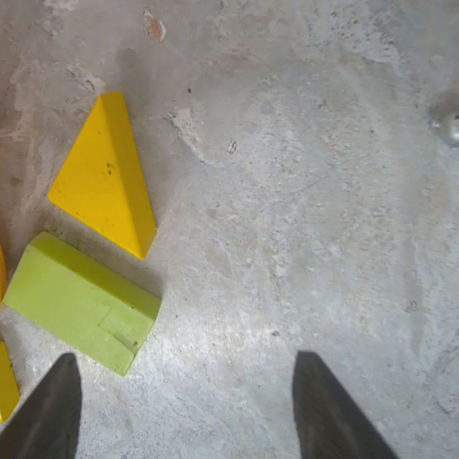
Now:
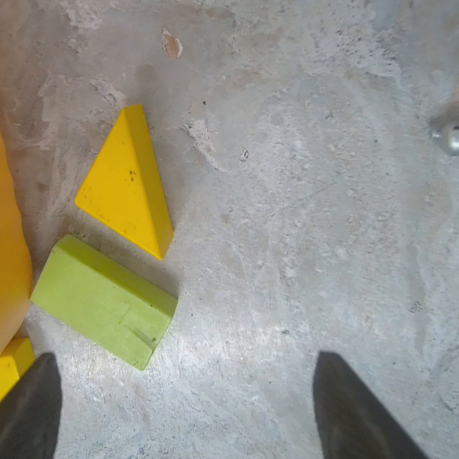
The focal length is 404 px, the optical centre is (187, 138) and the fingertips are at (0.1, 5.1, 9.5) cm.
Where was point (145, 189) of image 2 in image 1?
[124, 183]
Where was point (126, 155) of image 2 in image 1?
[103, 146]
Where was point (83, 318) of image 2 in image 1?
[60, 321]
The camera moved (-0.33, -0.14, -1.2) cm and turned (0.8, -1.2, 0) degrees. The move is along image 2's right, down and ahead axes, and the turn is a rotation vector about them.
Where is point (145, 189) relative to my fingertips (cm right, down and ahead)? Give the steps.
Match in image 1: (124, 183)
Lens distortion: small
Without the rotation = (124, 183) rotated by (-0.8, 1.2, 0) degrees = (133, 189)
Disparity in x = 133 − 145 = -12 px
Pixels from centre = 133 − 187 = -54 px
Depth = (focal length × move right − pixels from centre × move ahead) / disparity = (404 × (-0.33) − (-54) × (-1.2)) / (-12) = (-133.32 − 64.8) / (-12) = -198.12 / (-12) = 16.5 cm
Right of the camera ≈ -1.7 cm
Down from the camera ≈ 1.9 cm
Offset = (right, down, depth) − fingertips = (-1.7, 1.9, 16.5) − (0.1, 5.1, 9.5) = (-1.8, -3.2, 7.0) cm
Between the fingers? no
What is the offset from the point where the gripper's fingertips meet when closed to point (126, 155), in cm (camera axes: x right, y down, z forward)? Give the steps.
Match in image 1: (103, 146)
Lens distortion: small
Without the rotation = (103, 146) rotated by (-0.8, 1.2, 0) degrees = (112, 152)
Disparity in x = 112 − 126 = -14 px
Pixels from centre = 112 − 187 = -75 px
Depth = (focal length × move right − pixels from centre × move ahead) / disparity = (404 × (-0.33) − (-75) × (-1.2)) / (-14) = (-133.32 − 90) / (-14) = -223.32 / (-14) = 16.0 cm
Right of the camera = (x − centre x) × depth / focal length = (126 − 187) × 16.0 / 404 = -2.4 cm
Down from the camera = (y − centre y) × depth / focal length = (155 − 138) × 16.0 / 404 = 0.7 cm
Offset = (right, down, depth) − fingertips = (-2.4, 0.7, 16.0) − (0.1, 5.1, 9.5) = (-2.5, -4.4, 6.5) cm
Between the fingers? no
